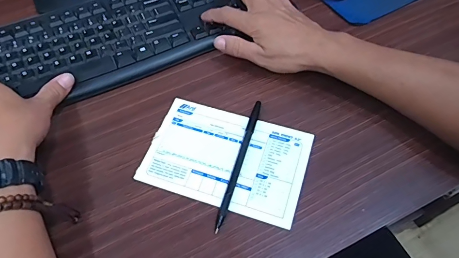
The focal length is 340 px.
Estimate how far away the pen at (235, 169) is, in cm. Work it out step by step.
Opposite edges: (259, 101), (215, 233)
Real size parallel to the image plane ≈ 14.4 cm
Size in pixels = √((259 − 215)² + (233 − 101)²) = 139 px
Depth = focal length × real size / size in pixels = 340 × 14.4 / 139 = 35.2 cm
